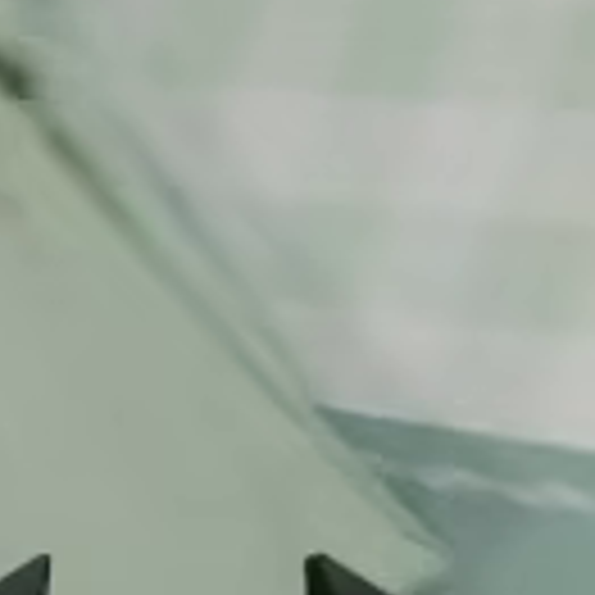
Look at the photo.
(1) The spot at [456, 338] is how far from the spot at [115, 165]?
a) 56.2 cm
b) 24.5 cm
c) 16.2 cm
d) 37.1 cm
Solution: c) 16.2 cm
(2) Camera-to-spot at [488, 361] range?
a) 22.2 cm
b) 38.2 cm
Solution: b) 38.2 cm
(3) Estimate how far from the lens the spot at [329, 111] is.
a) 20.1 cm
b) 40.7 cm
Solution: b) 40.7 cm
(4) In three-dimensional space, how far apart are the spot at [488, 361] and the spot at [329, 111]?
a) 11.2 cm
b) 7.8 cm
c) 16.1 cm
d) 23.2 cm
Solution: a) 11.2 cm
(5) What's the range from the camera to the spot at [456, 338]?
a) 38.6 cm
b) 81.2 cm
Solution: a) 38.6 cm
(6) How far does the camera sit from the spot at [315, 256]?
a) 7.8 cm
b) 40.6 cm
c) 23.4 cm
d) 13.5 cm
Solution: b) 40.6 cm
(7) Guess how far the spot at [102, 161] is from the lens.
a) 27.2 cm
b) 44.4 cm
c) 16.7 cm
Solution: b) 44.4 cm
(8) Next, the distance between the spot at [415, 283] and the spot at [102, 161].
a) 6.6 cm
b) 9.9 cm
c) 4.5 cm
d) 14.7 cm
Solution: d) 14.7 cm
